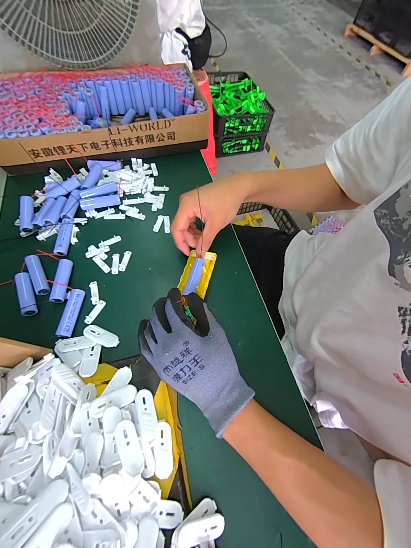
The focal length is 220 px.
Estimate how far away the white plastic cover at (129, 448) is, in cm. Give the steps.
Opposite edges: (121, 421), (137, 475)
Real size ≈ 5.7 cm
Apparent size = √((137 - 121)² + (475 - 421)²) = 56 px
Depth = focal length · real size / apparent size = 220 · 5.7 / 56 = 22.4 cm
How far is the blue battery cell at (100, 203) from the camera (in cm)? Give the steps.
Opposite edges: (80, 205), (120, 199)
Real size ≈ 7.4 cm
Apparent size = √((120 - 80)² + (205 - 199)²) = 40 px
Depth = focal length · real size / apparent size = 220 · 7.4 / 40 = 40.7 cm
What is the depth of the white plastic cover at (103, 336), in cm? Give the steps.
Opposite edges: (84, 329), (118, 344)
Real size ≈ 5.0 cm
Apparent size = √((118 - 84)² + (344 - 329)²) = 37 px
Depth = focal length · real size / apparent size = 220 · 5.0 / 37 = 29.7 cm
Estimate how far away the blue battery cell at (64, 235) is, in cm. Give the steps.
Opposite edges: (69, 218), (59, 256)
Real size ≈ 6.4 cm
Apparent size = √((69 - 59)² + (256 - 218)²) = 39 px
Depth = focal length · real size / apparent size = 220 · 6.4 / 39 = 36.1 cm
